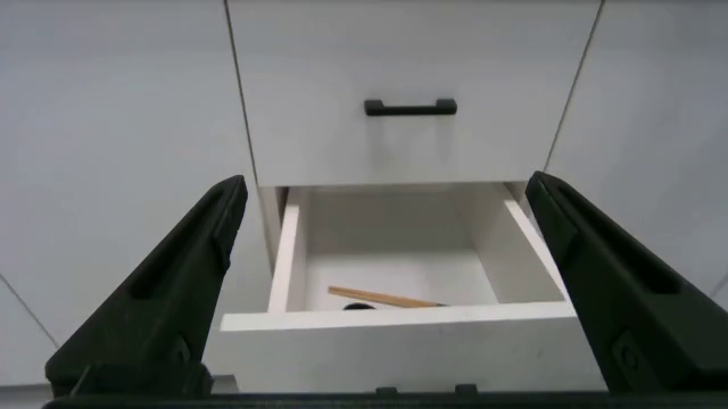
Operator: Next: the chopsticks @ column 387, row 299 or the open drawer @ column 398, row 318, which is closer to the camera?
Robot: The open drawer
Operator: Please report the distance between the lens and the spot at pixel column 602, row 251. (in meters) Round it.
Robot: 0.09 meters
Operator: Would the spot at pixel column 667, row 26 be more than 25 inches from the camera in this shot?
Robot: No
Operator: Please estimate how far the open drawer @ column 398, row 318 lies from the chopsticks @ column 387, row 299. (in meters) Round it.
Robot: 0.22 meters
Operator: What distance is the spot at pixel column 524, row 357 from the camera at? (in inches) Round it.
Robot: 15 inches
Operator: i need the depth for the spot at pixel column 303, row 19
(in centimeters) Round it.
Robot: 37 centimeters
